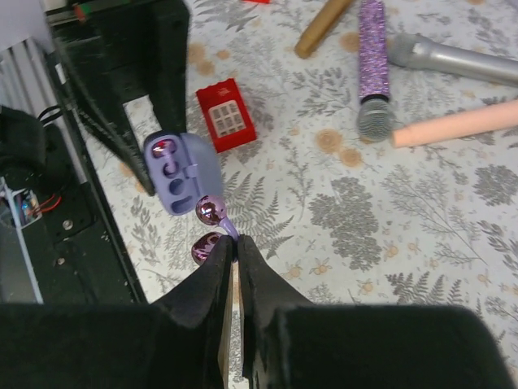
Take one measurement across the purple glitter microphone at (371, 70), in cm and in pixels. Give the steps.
True span ≈ 3.8 cm
Opposite edges: (359, 70), (387, 70)
Span in the image = 387 − 359 = 28 px
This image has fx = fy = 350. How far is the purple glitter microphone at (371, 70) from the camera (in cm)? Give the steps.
Distance from the camera = focal length × true span / span in the image = 350 × 3.8 / 28 = 47.5 cm
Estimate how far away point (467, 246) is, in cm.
45.0
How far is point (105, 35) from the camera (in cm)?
20.6
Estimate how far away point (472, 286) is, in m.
0.435
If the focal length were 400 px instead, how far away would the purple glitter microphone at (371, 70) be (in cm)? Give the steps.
Distance from the camera = focal length × true span / span in the image = 400 × 3.8 / 28 = 54.3 cm
